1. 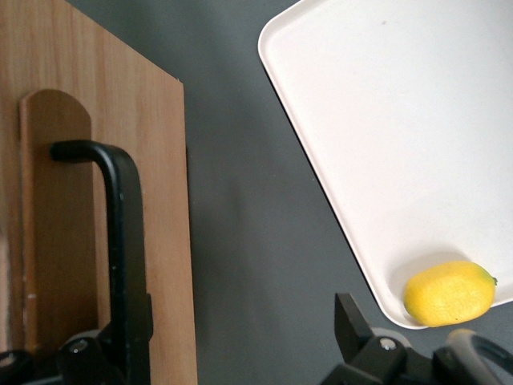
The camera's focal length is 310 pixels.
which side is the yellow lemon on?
right

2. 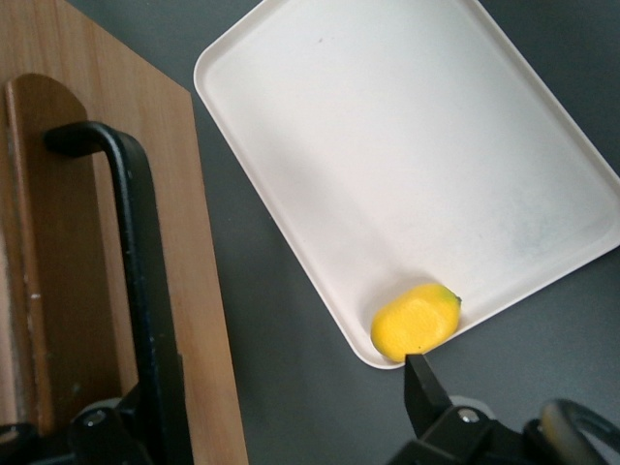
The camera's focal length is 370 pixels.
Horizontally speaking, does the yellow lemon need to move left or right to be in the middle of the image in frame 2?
left

